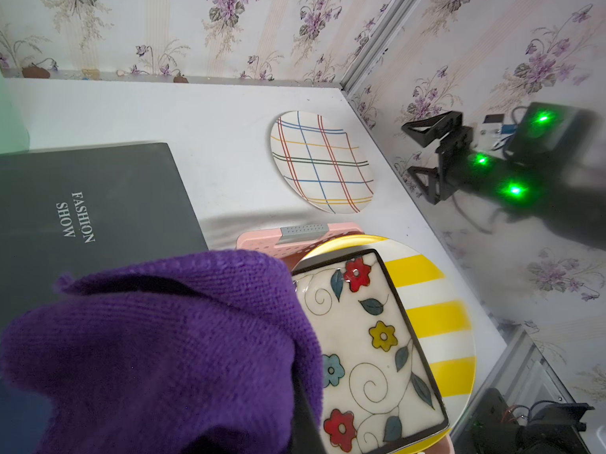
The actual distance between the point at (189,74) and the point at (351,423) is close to 62.7 cm.
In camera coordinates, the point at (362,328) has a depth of 36.4 cm.
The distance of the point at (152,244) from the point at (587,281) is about 80.4 cm.
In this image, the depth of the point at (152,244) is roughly 29.7 cm.
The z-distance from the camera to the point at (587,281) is 60.1 cm.
